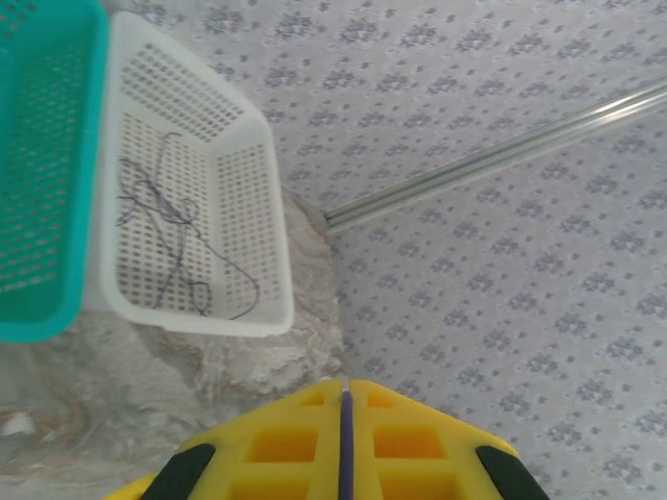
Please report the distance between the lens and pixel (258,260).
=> That's 57.0 cm.
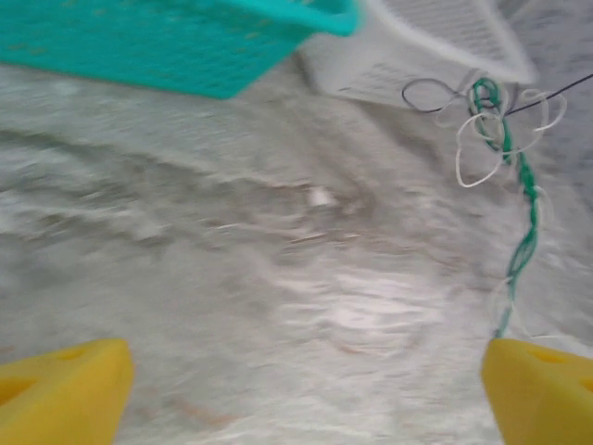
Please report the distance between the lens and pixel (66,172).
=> That's 18.7 cm.
